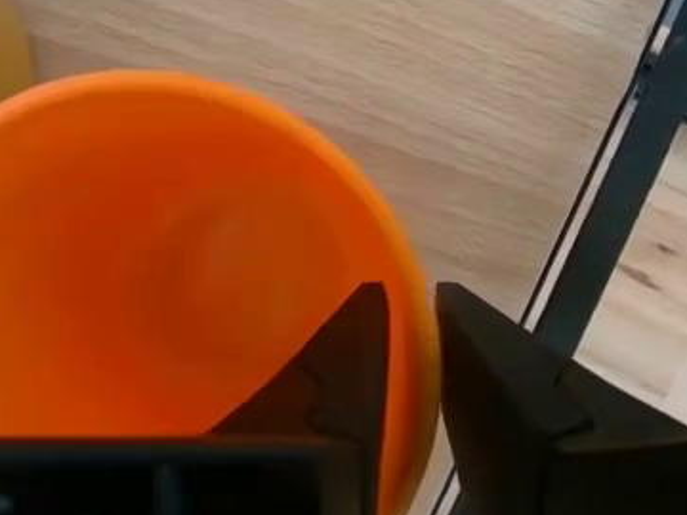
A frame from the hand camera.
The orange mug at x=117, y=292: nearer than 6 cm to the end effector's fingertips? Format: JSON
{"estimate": false}
